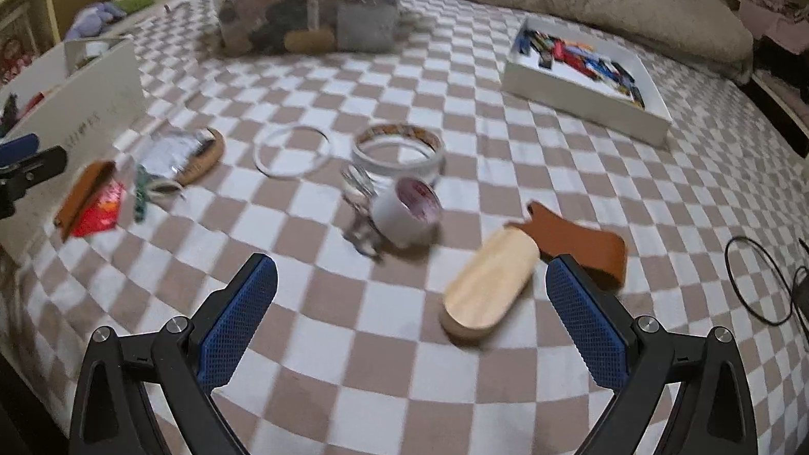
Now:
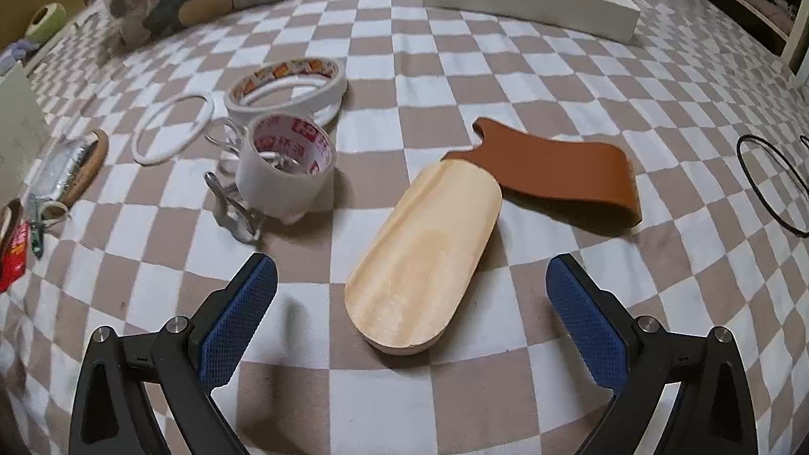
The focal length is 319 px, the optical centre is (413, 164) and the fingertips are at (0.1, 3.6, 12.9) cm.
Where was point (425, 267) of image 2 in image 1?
[491, 286]
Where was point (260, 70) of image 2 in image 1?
[375, 125]
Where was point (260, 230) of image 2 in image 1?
[379, 249]
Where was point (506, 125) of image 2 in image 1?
[548, 208]
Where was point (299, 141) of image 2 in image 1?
[415, 195]
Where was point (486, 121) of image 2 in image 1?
[535, 204]
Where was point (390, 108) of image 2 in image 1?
[472, 181]
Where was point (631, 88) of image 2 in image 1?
[647, 189]
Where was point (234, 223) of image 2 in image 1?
[358, 240]
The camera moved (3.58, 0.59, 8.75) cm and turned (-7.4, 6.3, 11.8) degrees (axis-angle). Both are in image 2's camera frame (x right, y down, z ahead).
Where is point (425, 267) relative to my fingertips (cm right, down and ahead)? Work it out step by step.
Same point in image 1: (491, 286)
Lens distortion: too large to triangulate
Depth by eye ≈ 11.0 cm
Right of the camera = (x − centre x) × depth / focal length = (425 − 413) × 11.0 / 319 = 0.4 cm
Down from the camera = (y − centre y) × depth / focal length = (267 − 164) × 11.0 / 319 = 3.6 cm
Offset = (right, down, depth) − fingertips = (0.4, 3.6, 11.0) − (0.1, 3.6, 12.9) = (0.3, 0.0, -1.9) cm
Between the fingers? yes
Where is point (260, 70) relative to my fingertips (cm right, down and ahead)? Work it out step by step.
Same point in image 1: (375, 125)
Lens distortion: too large to triangulate
Depth by eye ≈ 22.3 cm
Right of the camera ≈ -12.0 cm
Down from the camera ≈ -7.5 cm
Offset = (right, down, depth) − fingertips = (-12.0, -7.5, 22.3) − (0.1, 3.6, 12.9) = (-12.1, -11.1, 9.4) cm
Between the fingers? no
